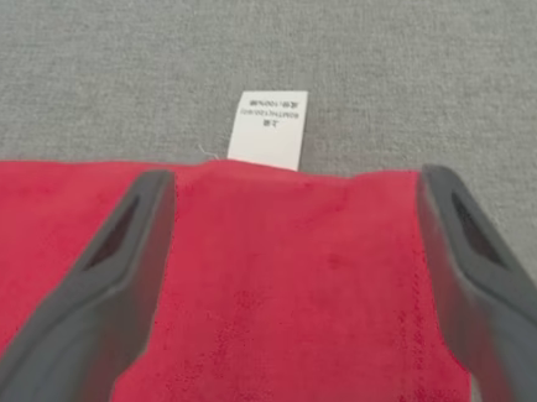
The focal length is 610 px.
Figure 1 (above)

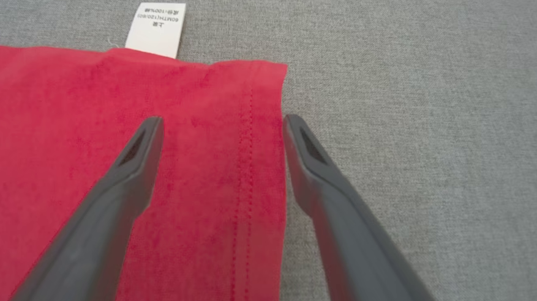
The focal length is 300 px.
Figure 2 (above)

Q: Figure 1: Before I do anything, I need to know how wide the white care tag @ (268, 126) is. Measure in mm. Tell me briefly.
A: Around 28 mm across.
